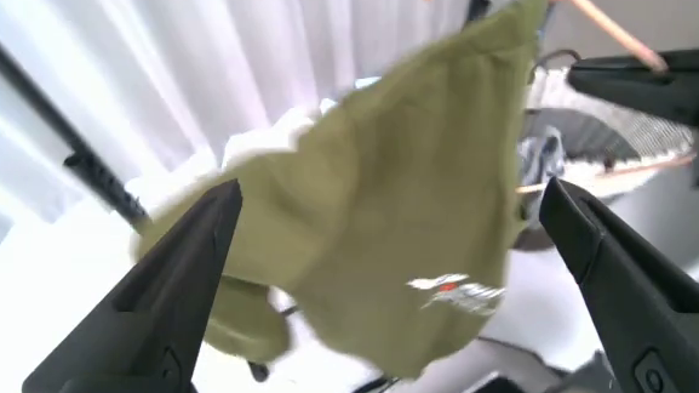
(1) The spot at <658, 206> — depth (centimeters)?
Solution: approx. 128.3 centimeters
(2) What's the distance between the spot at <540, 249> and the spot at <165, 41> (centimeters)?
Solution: approx. 129.1 centimeters
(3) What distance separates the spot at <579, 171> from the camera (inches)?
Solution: approx. 34.4 inches
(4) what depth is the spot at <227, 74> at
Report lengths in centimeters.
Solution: approx. 133.6 centimeters
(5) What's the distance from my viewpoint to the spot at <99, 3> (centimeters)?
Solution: approx. 100.5 centimeters
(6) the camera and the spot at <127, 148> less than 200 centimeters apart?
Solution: yes
